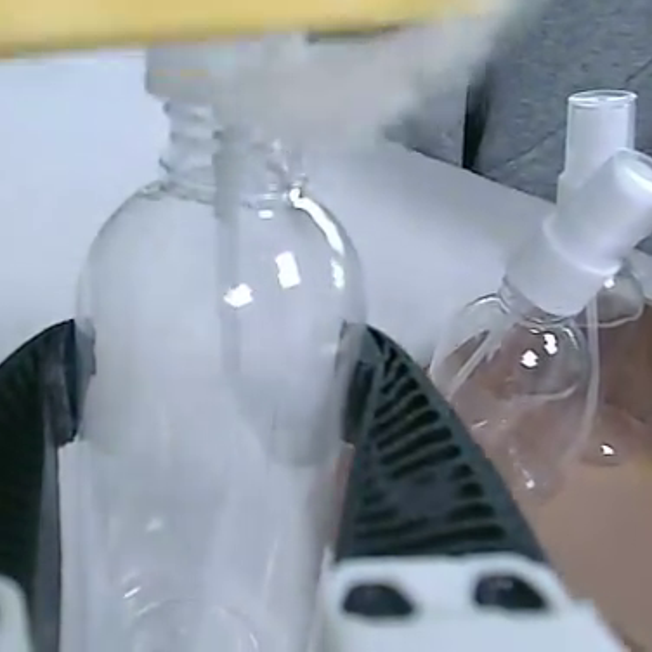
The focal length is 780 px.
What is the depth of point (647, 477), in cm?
31.1
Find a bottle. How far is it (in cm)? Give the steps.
Pixel: (221, 314)
Opposite edges: (85, 377), (349, 377)
Size in the image = 349 - 85 = 264 px
Actual size ~ 4.2 cm
Depth = focal length * actual size / size in the image = 780 * 4.2 / 264 = 12.4 cm
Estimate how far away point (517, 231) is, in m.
0.475
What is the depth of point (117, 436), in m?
0.126
